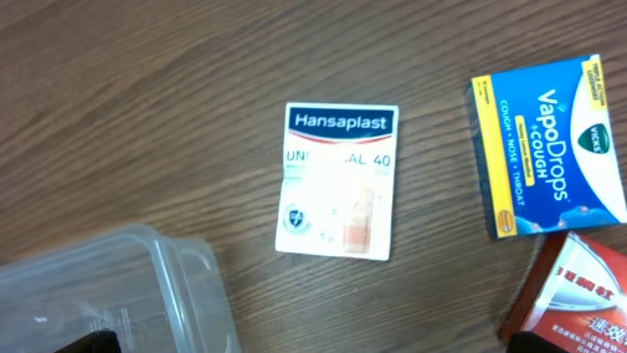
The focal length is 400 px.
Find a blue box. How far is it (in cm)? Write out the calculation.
Position in the image: (543, 138)
Endpoints: (531, 67), (560, 230)
Span in the image = √((560 − 531)² + (230 − 67)²) = 166 px
Actual span ≈ 11.0 cm
Distance = focal length × actual span / span in the image = 400 × 11.0 / 166 = 26.5 cm
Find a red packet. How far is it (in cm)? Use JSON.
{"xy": [596, 298], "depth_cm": 25.4}
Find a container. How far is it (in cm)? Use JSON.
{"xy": [132, 282], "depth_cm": 34.0}
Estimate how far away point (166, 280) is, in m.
0.23
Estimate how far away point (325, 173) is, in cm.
27.8
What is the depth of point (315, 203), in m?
0.28
